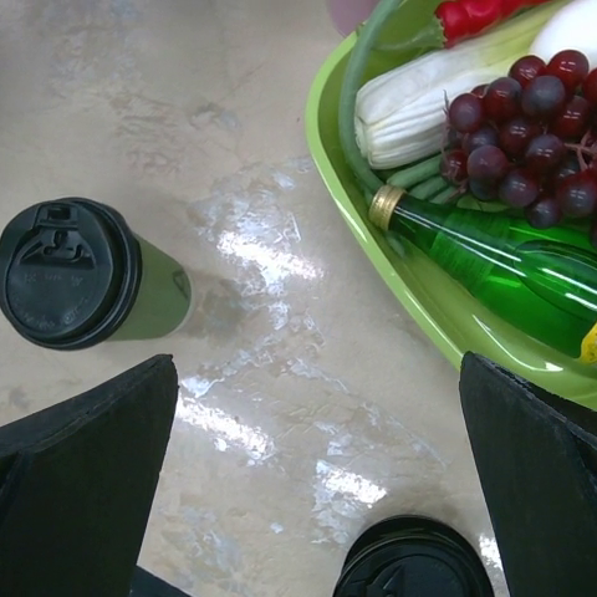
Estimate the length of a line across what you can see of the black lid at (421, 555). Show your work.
Real size ~ 7.6 cm
Opposite edges: (347, 555), (478, 555)
Size in pixels = 478 - 347 = 131 px
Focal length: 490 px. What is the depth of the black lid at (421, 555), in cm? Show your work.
Depth = focal length * real size / size in pixels = 490 * 7.6 / 131 = 28.4 cm
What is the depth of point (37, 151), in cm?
43.1
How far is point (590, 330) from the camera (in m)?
0.259
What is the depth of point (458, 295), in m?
0.331
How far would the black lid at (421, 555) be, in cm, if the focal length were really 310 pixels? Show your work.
Depth = focal length * real size / size in pixels = 310 * 7.6 / 131 = 18.0 cm
